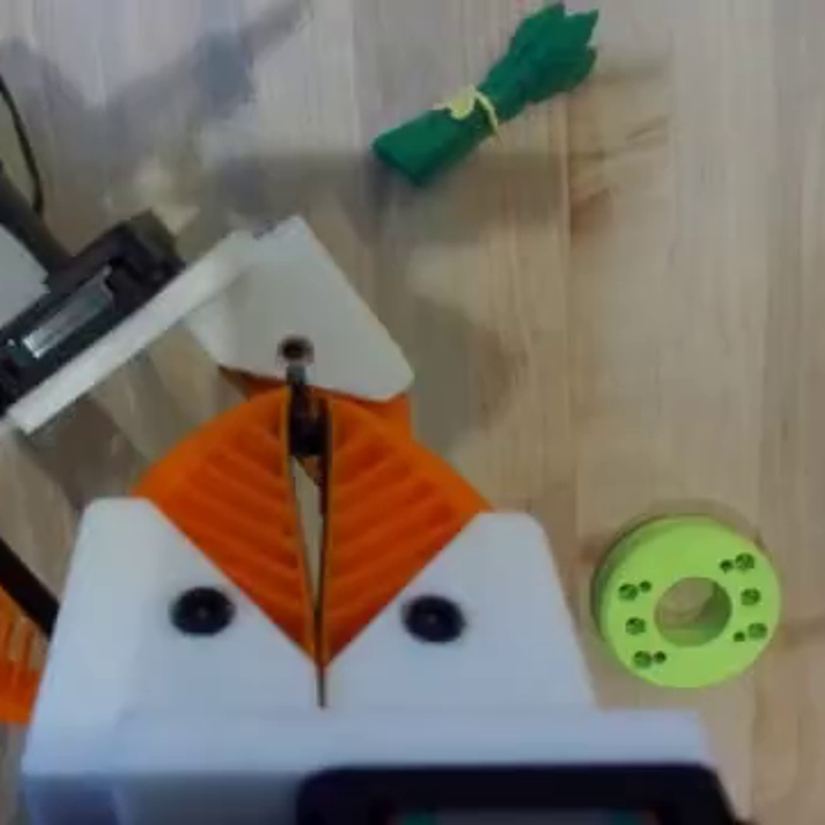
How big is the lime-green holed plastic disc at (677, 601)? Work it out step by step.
Physical size ≈ 9.1 cm
Opposite edges: (592, 601), (780, 601)
Size in pixels = 780 - 592 = 188 px
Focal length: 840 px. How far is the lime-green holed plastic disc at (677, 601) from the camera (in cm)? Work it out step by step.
Depth = focal length · physical size / size in pixels = 840 · 9.1 / 188 = 40.7 cm
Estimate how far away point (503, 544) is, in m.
0.158
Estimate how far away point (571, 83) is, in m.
0.361
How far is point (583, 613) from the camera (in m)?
0.434
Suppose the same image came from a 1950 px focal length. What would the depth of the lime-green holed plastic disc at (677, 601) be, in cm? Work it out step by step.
Depth = focal length · physical size / size in pixels = 1950 · 9.1 / 188 = 94.4 cm
